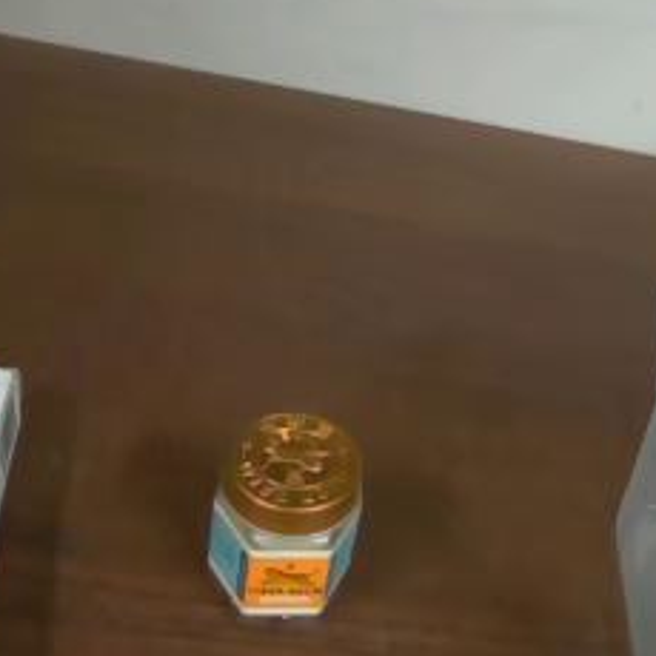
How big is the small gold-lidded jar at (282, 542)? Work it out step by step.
Real span ≈ 5.8 cm
Opposite edges: (274, 614), (298, 416)
Apparent span = √((298 − 274)² + (614 − 416)²) = 199 px
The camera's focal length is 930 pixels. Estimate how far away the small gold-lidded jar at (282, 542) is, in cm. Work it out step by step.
Depth = focal length × real span ÷ apparent span = 930 × 5.8 ÷ 199 = 27.1 cm
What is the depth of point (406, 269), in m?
0.455
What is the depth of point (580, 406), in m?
0.389
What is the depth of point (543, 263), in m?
0.484
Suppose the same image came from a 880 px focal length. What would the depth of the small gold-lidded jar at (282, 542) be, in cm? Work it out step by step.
Depth = focal length × real span ÷ apparent span = 880 × 5.8 ÷ 199 = 25.6 cm
